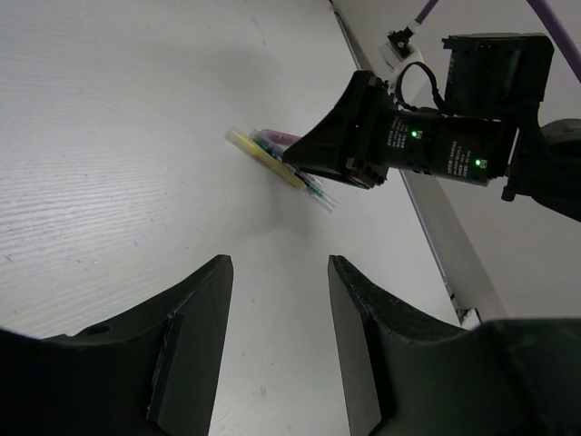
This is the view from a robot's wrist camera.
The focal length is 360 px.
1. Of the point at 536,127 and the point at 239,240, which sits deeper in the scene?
point at 239,240
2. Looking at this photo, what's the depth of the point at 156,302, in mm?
94
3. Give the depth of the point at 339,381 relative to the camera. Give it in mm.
397
